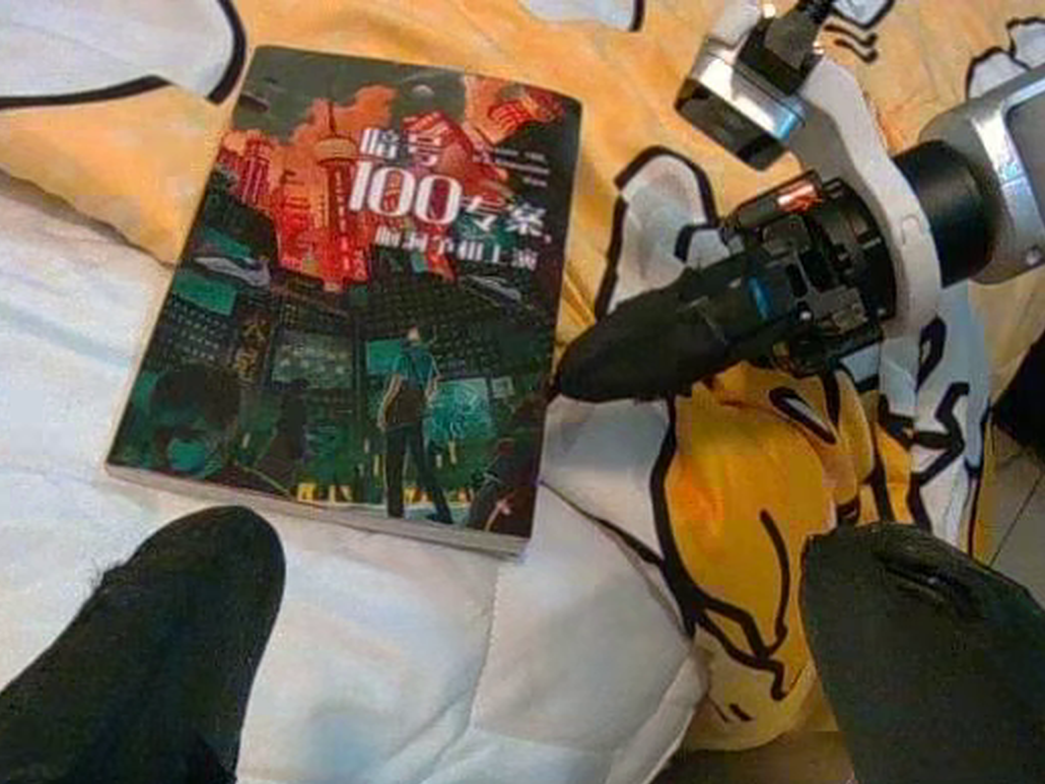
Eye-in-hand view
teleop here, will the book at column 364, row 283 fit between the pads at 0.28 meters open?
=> Yes.
